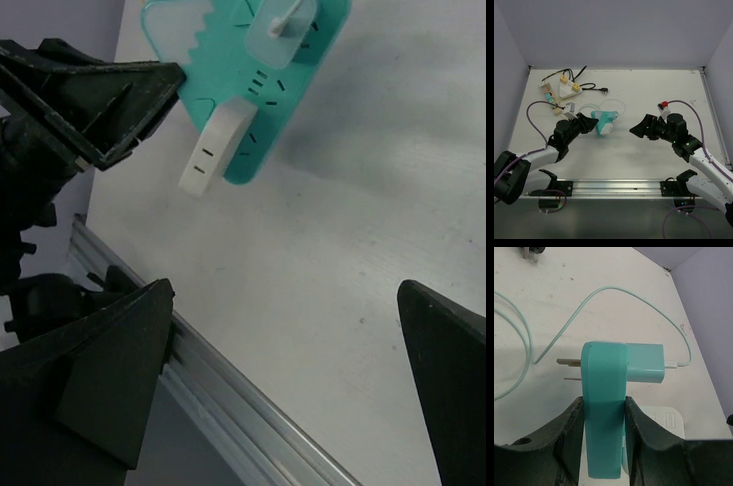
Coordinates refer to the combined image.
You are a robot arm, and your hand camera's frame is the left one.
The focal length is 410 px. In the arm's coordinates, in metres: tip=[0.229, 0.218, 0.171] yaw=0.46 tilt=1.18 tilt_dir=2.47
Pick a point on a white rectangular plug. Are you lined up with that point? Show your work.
White rectangular plug: at (212, 150)
Spot straight below the gripper: (466, 289)
Offset right in the picture: about -0.088 m
Offset up in the picture: about 0.081 m
Picture right, in the arm's axes = (cos(yaw), sin(yaw)) = (cos(0.46), sin(0.46)) = (0.896, 0.444)
Picture up, in the arm's axes = (-sin(yaw), cos(yaw)) = (-0.444, 0.896)
Move = offset right * picture right + offset up * picture up = -0.088 * (0.896, 0.444) + 0.081 * (-0.444, 0.896) = (-0.115, 0.034) m
New position = tip + move = (0.229, 0.218) + (-0.115, 0.034) = (0.114, 0.252) m
Length of the move = sqrt((-0.115)^2 + 0.034^2) = 0.120 m
Lined up (within 0.02 m)? 0.120 >= 0.02, so no
